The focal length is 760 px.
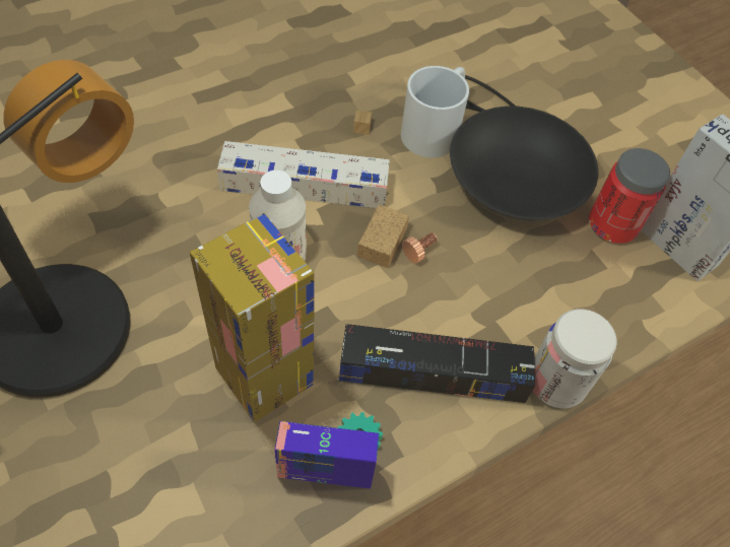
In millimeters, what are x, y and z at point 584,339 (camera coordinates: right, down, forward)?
(200, 60, 697)

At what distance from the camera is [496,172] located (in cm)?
93.1

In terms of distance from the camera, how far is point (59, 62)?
0.633m

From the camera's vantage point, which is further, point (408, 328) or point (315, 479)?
point (408, 328)

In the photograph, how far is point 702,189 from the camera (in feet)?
2.602

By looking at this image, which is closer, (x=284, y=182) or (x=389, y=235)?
(x=284, y=182)

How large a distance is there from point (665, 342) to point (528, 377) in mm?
184

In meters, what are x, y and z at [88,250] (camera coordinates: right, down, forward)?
(-0.301, -0.025, 0.838)

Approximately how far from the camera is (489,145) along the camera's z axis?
3.103ft

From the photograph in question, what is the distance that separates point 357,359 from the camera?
2.422ft

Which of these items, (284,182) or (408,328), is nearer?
(284,182)

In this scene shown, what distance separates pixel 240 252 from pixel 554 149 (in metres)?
0.495

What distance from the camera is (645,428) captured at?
1.652 metres

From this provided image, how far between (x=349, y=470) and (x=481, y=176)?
0.414m

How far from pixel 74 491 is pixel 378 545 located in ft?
2.965

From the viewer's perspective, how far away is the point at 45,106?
1.932ft

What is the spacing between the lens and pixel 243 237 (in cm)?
60.8

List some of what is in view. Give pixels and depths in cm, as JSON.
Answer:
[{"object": "box", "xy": [326, 455], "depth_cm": 65.2}, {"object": "jar", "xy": [628, 195], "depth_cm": 81.5}, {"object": "block", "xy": [362, 122], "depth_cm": 94.1}]
